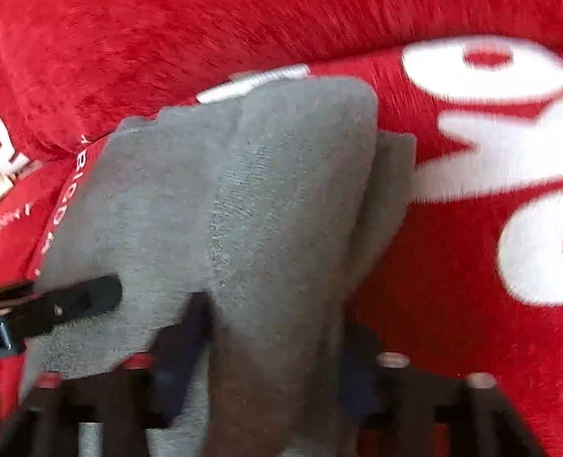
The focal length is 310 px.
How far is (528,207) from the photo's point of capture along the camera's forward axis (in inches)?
4.87

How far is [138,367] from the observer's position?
0.241 feet

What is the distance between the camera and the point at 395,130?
17.3 centimetres

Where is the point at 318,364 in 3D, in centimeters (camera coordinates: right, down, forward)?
(1.3, 4.6, 9.9)

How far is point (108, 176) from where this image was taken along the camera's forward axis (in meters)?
0.196

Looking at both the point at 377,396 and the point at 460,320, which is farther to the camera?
the point at 460,320

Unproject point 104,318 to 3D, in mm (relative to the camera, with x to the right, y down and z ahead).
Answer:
(-91, 47, 138)

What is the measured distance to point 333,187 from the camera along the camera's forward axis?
0.120 metres

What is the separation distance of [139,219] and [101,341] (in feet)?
0.237

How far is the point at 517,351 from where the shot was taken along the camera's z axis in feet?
0.325

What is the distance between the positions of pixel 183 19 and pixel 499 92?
21.7 cm

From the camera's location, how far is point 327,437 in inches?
3.53

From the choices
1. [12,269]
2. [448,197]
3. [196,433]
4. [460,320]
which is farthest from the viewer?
[12,269]

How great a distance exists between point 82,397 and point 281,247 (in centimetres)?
8.3

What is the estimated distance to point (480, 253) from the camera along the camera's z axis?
126 millimetres

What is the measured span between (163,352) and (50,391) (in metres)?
0.037

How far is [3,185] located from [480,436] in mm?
780

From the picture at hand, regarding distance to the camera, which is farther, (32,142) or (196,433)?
(32,142)

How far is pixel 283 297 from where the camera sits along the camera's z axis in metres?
0.107

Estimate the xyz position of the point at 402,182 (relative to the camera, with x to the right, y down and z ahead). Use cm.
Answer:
(5.8, -2.2, 14.1)

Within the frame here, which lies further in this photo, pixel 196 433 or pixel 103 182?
pixel 103 182

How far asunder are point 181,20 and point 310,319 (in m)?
0.203

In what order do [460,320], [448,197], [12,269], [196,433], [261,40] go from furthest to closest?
1. [12,269]
2. [261,40]
3. [448,197]
4. [460,320]
5. [196,433]
